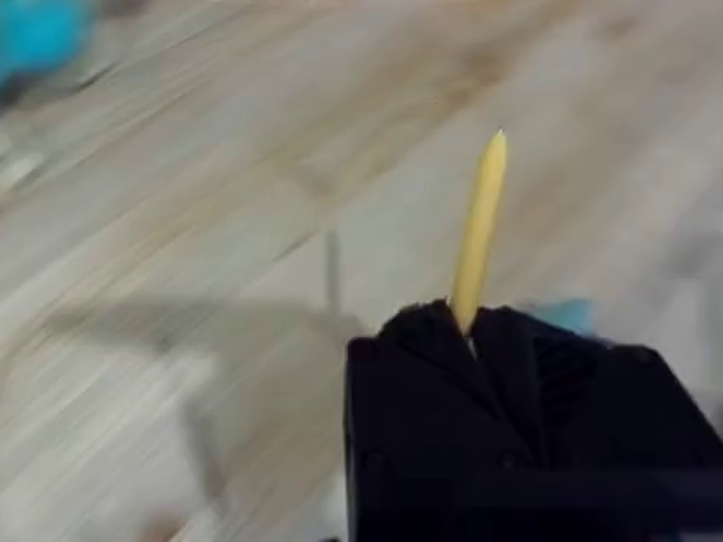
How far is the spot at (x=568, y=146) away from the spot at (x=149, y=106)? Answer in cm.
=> About 34.9 centimeters.
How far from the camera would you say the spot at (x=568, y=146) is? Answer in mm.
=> It's about 491 millimeters away.
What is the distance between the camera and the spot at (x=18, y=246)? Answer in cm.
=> 34.3 centimeters from the camera.
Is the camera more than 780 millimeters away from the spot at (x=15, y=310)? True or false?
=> false
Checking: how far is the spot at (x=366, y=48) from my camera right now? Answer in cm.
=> The spot at (x=366, y=48) sits about 44.6 centimeters away.
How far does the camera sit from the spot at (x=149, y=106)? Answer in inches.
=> About 15.2 inches from the camera.
